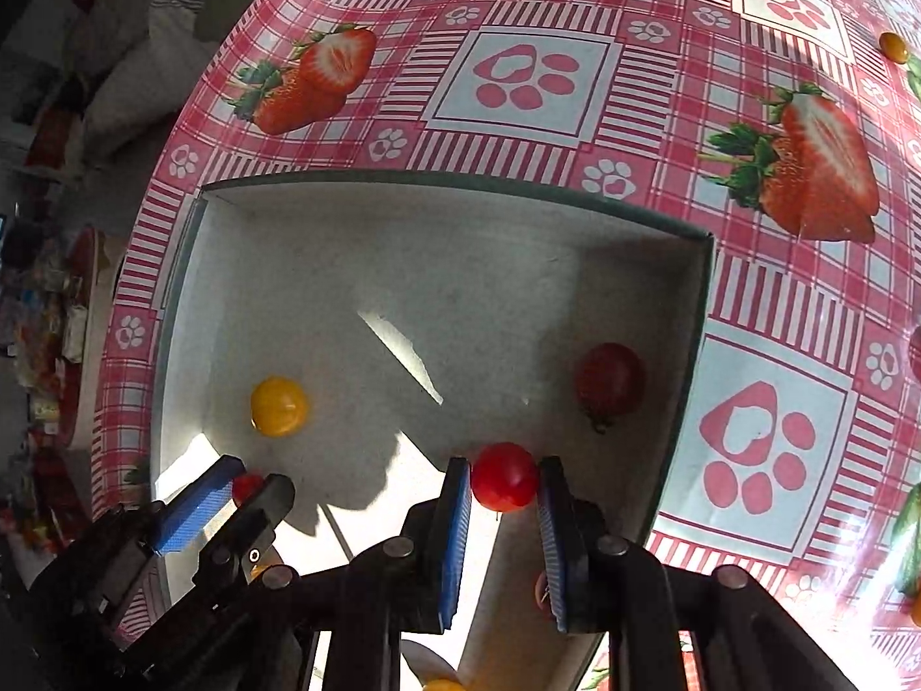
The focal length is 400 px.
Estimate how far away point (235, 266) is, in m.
0.170
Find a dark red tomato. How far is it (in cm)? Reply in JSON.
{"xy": [610, 381], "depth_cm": 11.1}
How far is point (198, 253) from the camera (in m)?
0.146
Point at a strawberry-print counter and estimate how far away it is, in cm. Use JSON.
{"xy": [525, 82], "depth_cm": 14.2}
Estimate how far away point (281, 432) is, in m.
0.139
